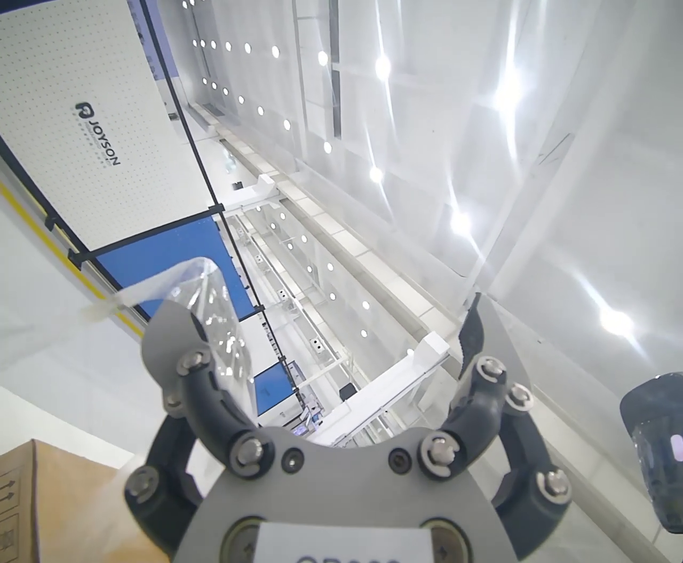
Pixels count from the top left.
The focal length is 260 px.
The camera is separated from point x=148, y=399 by 6.4 feet.
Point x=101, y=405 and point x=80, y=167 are 5.0 feet apart.
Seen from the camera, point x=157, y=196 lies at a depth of 6.2 feet.
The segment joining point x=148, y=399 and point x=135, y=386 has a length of 0.5 feet.
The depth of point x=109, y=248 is 6.3 feet.
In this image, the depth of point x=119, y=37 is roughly 4.3 feet.
